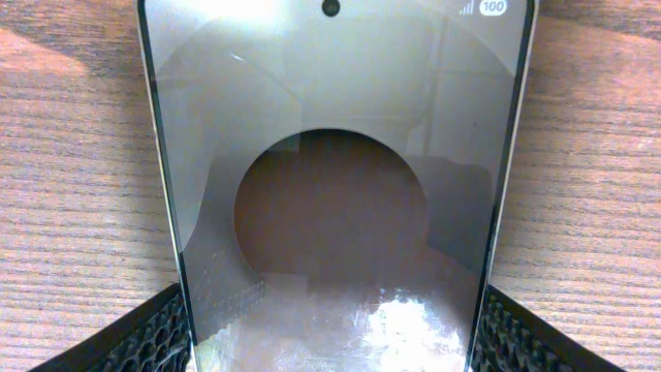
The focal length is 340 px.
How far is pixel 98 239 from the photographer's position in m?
0.089

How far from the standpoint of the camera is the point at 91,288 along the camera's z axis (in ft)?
0.310

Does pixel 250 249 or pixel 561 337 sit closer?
pixel 561 337

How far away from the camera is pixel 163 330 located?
82 millimetres

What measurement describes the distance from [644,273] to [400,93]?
87mm

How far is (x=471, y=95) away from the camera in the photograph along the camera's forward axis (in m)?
0.073

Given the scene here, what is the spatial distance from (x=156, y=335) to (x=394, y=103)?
0.253ft

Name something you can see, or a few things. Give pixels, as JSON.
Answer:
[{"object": "small white badge", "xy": [493, 7]}]

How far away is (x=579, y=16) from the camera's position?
72mm

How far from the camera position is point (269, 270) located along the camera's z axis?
0.090 m

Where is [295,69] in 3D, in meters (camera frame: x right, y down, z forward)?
(-0.008, -0.025, 0.071)

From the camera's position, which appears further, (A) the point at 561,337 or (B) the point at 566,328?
(B) the point at 566,328

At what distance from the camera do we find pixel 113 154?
0.269ft

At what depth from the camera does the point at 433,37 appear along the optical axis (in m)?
0.068

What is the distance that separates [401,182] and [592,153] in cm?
4.8

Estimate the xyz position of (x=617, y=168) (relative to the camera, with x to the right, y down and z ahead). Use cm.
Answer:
(7.1, -0.4, 8.3)

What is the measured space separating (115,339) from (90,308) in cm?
4.3
